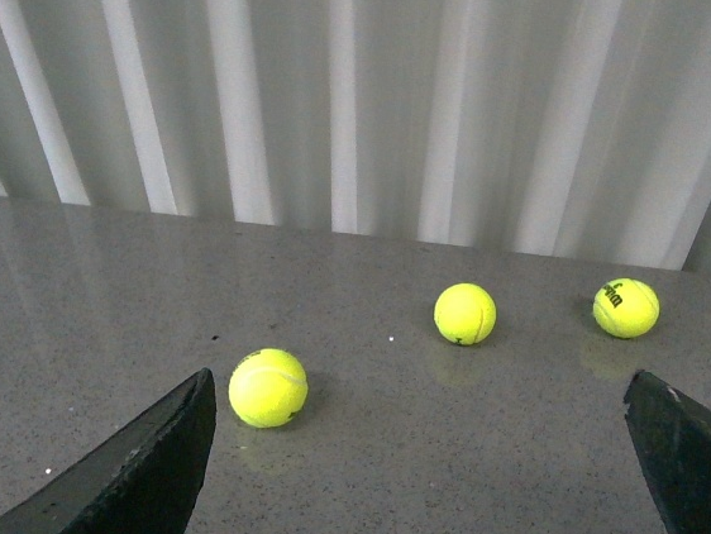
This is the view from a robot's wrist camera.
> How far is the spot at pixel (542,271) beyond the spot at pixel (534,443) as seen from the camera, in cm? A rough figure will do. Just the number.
27
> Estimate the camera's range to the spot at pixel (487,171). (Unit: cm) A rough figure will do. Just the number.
70
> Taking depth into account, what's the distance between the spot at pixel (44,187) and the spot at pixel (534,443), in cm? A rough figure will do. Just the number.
86
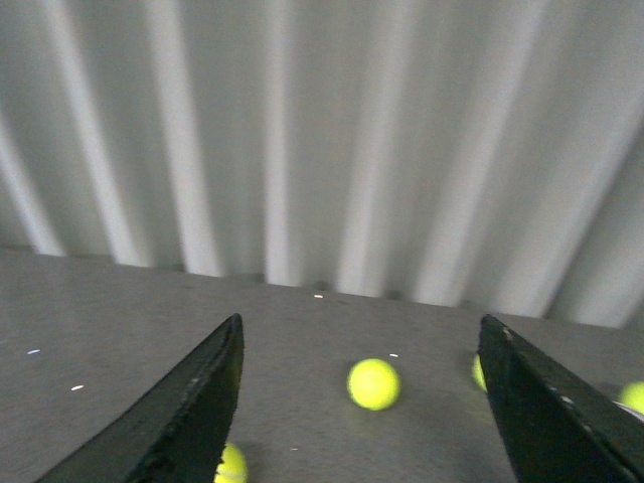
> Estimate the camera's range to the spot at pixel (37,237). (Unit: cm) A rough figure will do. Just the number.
77
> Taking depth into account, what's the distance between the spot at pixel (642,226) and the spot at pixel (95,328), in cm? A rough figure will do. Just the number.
88
